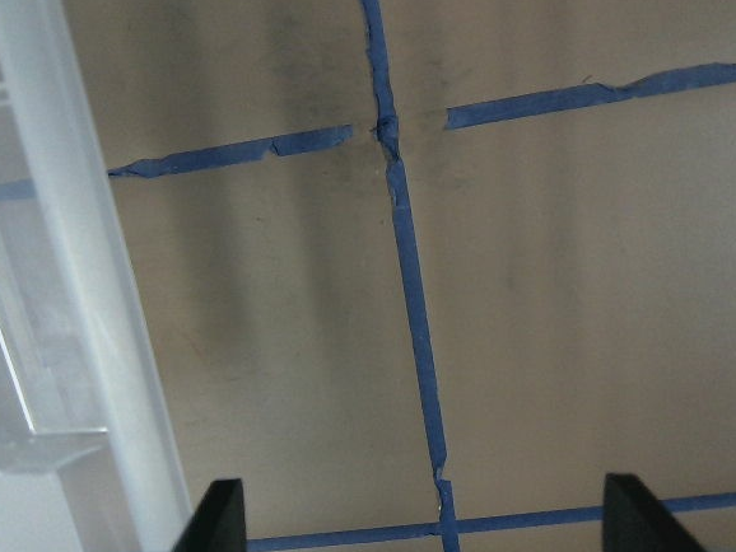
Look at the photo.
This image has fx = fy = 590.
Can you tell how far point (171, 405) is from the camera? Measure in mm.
344
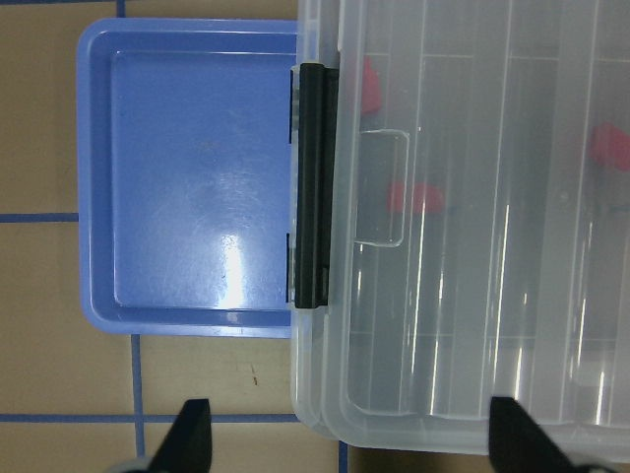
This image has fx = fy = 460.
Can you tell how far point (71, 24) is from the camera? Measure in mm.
496
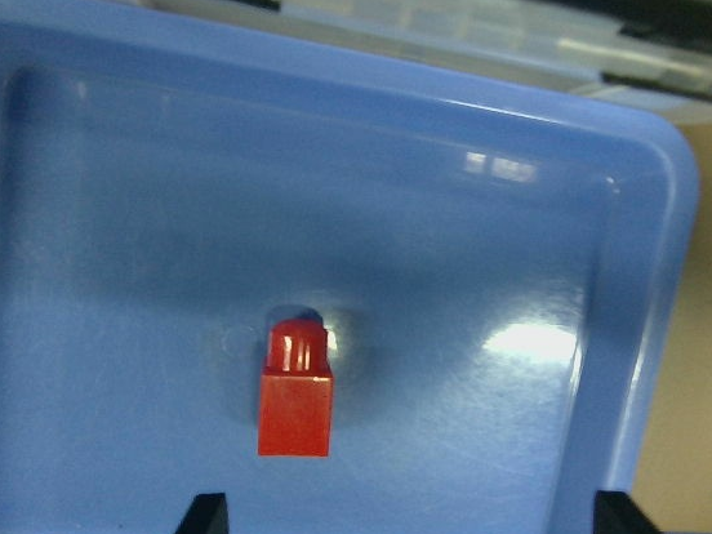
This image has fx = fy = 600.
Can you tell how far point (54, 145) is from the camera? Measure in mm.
262
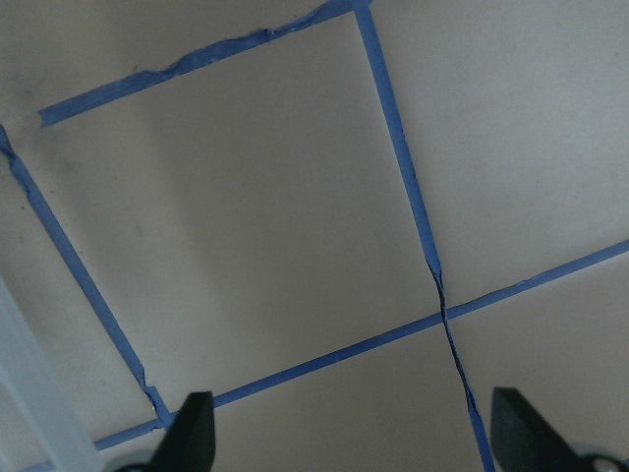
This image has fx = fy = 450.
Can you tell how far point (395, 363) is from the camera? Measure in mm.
372
